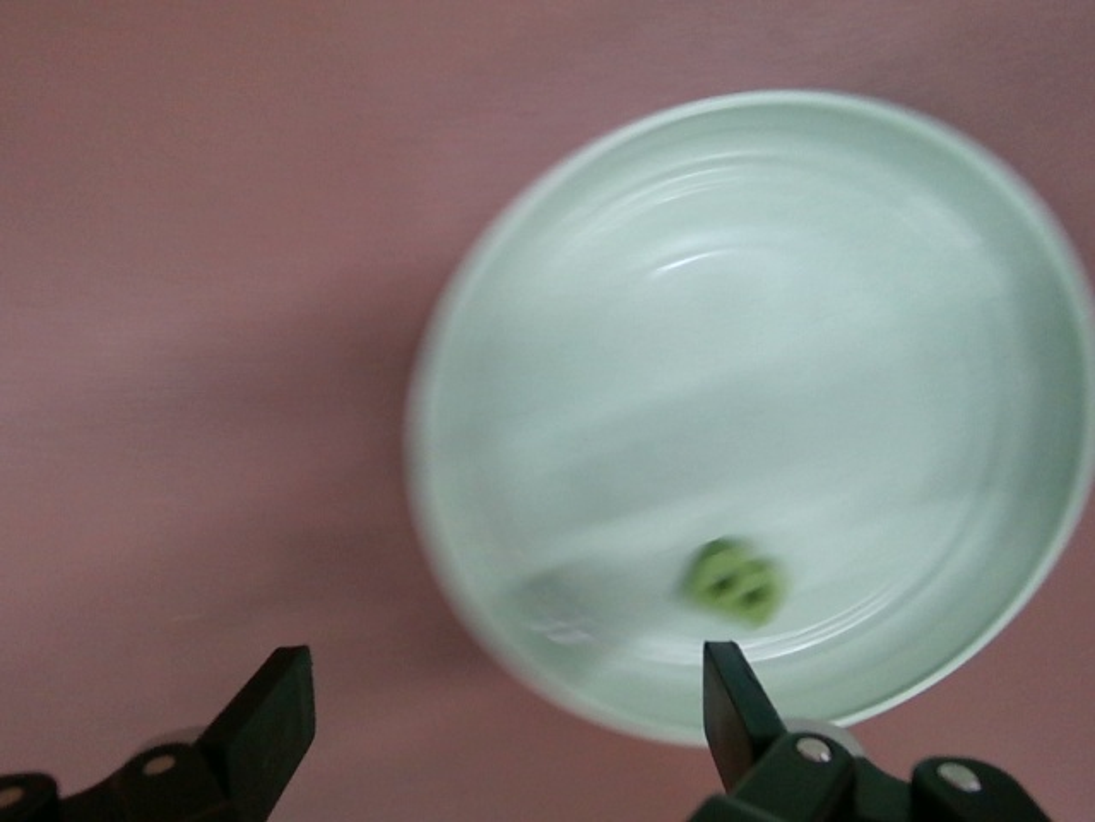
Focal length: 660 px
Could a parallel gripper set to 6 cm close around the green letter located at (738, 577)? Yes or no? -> Yes
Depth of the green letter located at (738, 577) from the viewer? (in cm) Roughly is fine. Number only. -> 22
